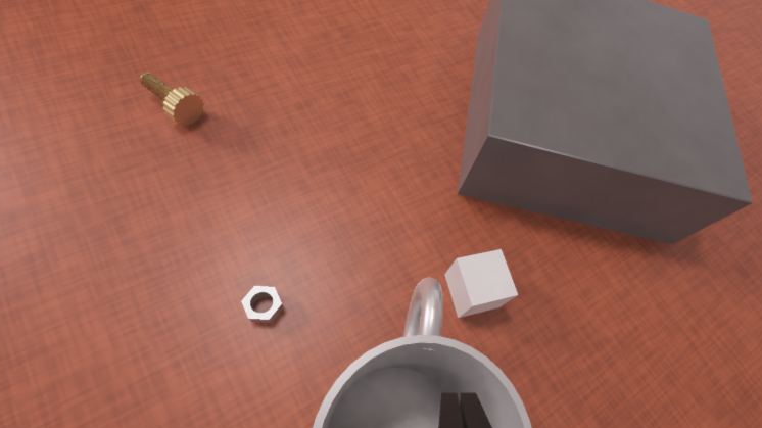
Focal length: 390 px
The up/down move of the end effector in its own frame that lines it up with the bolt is 11.3 centimeters up.
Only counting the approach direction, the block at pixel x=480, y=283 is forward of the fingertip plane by 12.5 centimeters.
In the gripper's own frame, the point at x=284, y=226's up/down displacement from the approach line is 3.2 centimeters up.
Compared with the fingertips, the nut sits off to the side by 10.8 centimeters to the left.
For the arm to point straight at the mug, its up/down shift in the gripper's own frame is 6.8 centimeters down.
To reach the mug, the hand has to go left.
